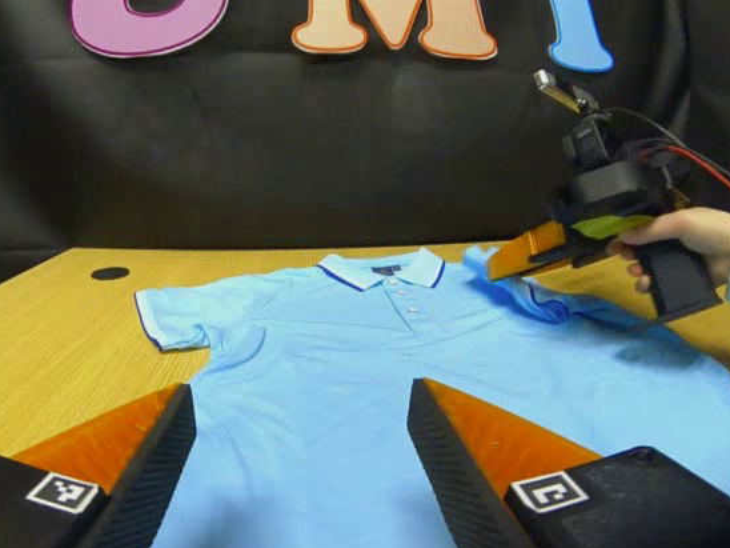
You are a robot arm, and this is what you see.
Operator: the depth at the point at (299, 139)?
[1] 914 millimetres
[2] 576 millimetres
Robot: [2] 576 millimetres
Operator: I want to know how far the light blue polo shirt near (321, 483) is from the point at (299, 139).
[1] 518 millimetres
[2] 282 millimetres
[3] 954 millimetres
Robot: [1] 518 millimetres
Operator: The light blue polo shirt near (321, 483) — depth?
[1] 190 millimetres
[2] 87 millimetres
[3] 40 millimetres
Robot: [1] 190 millimetres
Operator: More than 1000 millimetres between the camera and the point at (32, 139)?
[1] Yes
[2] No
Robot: [2] No
